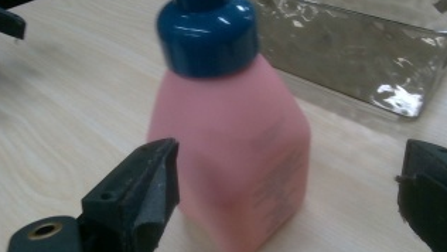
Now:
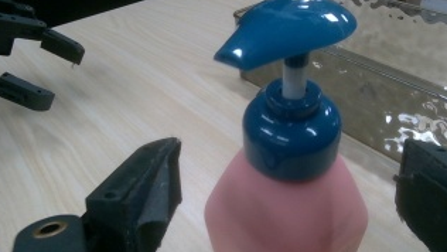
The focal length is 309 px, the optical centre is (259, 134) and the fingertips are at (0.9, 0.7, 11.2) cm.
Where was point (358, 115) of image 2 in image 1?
[315, 60]
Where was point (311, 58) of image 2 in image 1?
[262, 2]
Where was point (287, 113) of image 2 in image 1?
[196, 1]
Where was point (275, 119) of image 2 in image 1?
[186, 13]
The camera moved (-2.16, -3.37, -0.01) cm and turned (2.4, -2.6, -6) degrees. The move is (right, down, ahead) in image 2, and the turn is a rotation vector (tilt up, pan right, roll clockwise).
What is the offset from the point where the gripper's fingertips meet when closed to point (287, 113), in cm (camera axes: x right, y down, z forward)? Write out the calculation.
In image 1: (196, 1)
Lens distortion: small
With the camera's turn undone = (196, 1) rotated by (-2.4, 2.6, 6) degrees = (225, 12)
Parallax in y = 12 - 113 = -101 px
Pixels from centre = 12 - 134 = -122 px
Depth = (focal length * move down - pixels from centre * move ahead) / parallax = (309 * (-3.37) - (-122) * (-0.01)) / (-101) = (-1041.33 - 1.22) / (-101) = -1042.55 / (-101) = 10.3 cm
Right of the camera = (x - centre x) * depth / focal length = (287 - 259) * 10.3 / 309 = 0.9 cm
Down from the camera = (y - centre y) * depth / focal length = (113 - 134) * 10.3 / 309 = -0.7 cm
Offset = (right, down, depth) - fingertips = (0.9, -0.7, 10.3) - (0.9, 0.7, 11.2) = (0.0, -1.4, -0.9) cm
Between the fingers? maybe
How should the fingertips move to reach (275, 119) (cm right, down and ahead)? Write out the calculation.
In image 1: (186, 13)
Lens distortion: small
With the camera's turn undone = (186, 13) rotated by (-2.4, 2.6, 6) degrees = (214, 23)
Parallax in y = 23 - 119 = -96 px
Pixels from centre = 23 - 134 = -111 px
Depth = (focal length * move down - pixels from centre * move ahead) / parallax = (309 * (-3.37) - (-111) * (-0.01)) / (-96) = (-1041.33 - 1.11) / (-96) = -1042.44 / (-96) = 10.9 cm
Right of the camera = (x - centre x) * depth / focal length = (275 - 259) * 10.9 / 309 = 0.6 cm
Down from the camera = (y - centre y) * depth / focal length = (119 - 134) * 10.9 / 309 = -0.5 cm
Offset = (right, down, depth) - fingertips = (0.6, -0.5, 10.9) - (0.9, 0.7, 11.2) = (-0.3, -1.2, -0.3) cm
Between the fingers? maybe
